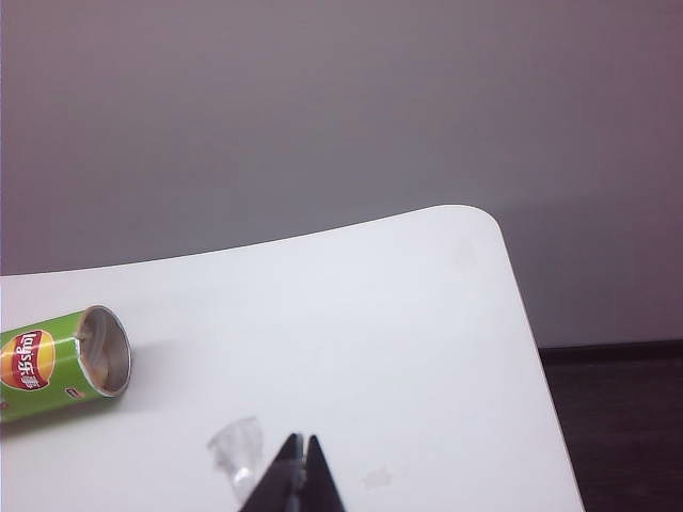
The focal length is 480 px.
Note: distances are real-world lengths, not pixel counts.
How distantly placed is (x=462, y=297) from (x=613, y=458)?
0.91m

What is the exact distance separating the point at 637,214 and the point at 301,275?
2.217ft

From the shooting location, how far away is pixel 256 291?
439 millimetres

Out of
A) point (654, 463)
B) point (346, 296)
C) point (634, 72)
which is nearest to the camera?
point (346, 296)

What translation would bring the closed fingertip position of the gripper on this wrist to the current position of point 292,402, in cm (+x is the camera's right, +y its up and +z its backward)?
(-2.9, -6.7, -24.5)

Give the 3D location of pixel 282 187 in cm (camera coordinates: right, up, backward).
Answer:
(-11.5, 11.8, -85.3)

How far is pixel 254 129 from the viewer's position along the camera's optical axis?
790mm

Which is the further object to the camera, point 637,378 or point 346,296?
point 637,378

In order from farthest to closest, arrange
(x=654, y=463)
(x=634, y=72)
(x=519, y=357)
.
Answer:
(x=654, y=463), (x=634, y=72), (x=519, y=357)

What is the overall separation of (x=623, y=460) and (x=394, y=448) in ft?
3.21

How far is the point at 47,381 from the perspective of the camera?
0.34 m

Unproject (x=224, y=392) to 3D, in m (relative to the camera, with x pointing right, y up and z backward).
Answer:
(-0.091, -0.102, -0.359)

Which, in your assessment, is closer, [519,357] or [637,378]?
[519,357]

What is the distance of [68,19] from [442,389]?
2.428 ft

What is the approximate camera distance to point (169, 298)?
0.46m

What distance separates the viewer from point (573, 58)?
2.235ft

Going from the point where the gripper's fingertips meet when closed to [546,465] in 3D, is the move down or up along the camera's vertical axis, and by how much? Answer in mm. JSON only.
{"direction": "down", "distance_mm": 81}

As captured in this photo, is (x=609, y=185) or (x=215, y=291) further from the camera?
(x=609, y=185)

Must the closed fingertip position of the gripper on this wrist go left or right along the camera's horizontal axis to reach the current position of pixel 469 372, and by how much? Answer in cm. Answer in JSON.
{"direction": "right", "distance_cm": 9.1}

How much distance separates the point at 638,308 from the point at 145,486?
99.0 cm

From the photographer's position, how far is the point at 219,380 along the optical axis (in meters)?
0.37

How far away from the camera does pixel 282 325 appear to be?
0.40 meters

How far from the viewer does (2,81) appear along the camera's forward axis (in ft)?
2.50

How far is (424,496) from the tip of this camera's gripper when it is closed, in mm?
211

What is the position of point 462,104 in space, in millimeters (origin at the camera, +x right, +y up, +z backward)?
(174, 228, -736)

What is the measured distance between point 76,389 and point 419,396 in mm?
243

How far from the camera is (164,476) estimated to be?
317 millimetres
